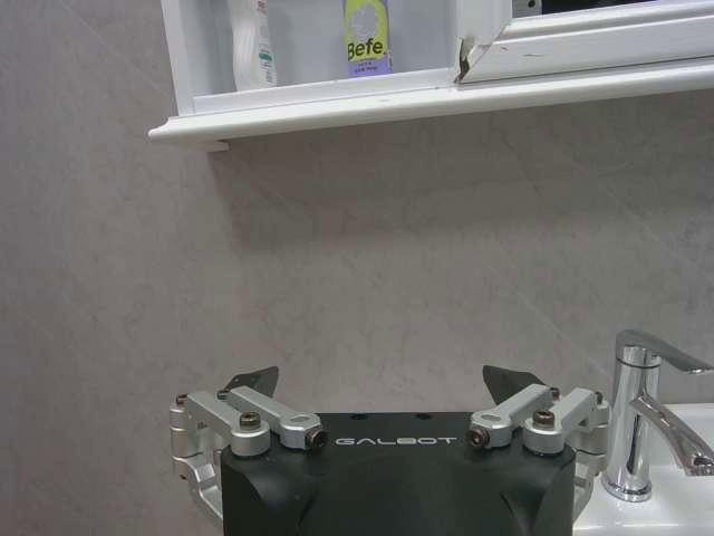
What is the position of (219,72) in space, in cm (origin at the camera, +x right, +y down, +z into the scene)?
(-15.4, -22.0, 47.9)

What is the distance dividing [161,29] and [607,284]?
0.60 m

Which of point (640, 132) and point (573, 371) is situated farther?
point (573, 371)

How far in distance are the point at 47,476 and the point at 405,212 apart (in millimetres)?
640

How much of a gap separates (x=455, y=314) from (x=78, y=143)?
510 mm

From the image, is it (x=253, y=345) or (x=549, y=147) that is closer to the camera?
(x=549, y=147)

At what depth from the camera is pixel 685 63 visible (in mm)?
376

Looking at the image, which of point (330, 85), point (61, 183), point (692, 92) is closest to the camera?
point (330, 85)

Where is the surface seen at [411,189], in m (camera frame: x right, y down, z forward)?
(0.061, -0.098, 0.516)

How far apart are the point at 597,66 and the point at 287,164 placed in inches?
12.98

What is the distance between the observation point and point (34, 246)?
0.56 m

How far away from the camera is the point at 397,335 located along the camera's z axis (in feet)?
1.81

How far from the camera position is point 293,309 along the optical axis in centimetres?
55.6

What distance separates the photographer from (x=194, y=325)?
1.869 feet

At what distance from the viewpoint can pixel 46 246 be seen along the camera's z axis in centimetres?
56.2

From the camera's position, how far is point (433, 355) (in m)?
0.56

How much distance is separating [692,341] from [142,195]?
0.70 m

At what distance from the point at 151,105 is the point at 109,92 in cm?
5.3

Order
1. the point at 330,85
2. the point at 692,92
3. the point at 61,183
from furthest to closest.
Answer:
the point at 61,183 → the point at 692,92 → the point at 330,85

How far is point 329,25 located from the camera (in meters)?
0.49

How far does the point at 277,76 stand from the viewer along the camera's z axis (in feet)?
1.63

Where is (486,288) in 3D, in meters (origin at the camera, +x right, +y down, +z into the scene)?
(0.156, 0.020, 0.533)
